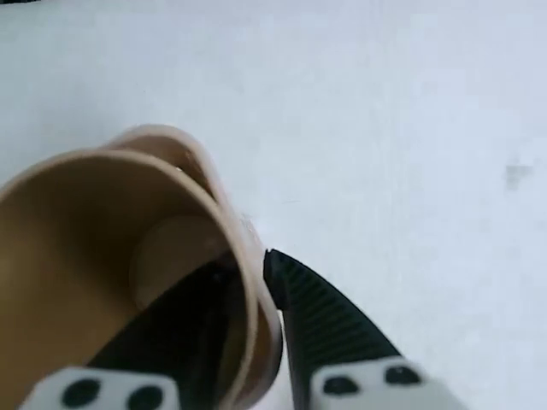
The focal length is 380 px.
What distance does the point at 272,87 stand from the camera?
0.264m

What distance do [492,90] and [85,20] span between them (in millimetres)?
289

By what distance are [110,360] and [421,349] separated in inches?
7.87

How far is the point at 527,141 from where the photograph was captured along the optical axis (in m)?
0.247

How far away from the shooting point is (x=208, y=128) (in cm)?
26.3

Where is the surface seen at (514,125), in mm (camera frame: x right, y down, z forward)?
(150, -51, 250)

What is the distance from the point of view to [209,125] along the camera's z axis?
0.863ft

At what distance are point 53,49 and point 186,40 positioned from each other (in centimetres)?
9.8

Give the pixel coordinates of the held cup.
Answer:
(94, 247)

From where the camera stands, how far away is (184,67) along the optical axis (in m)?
0.271

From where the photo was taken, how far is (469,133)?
251mm

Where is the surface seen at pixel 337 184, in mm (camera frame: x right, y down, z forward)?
(37, -14, 252)

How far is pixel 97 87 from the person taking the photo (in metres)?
0.272

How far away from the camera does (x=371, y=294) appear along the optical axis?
239 millimetres

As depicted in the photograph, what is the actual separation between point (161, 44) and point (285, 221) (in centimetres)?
15.4
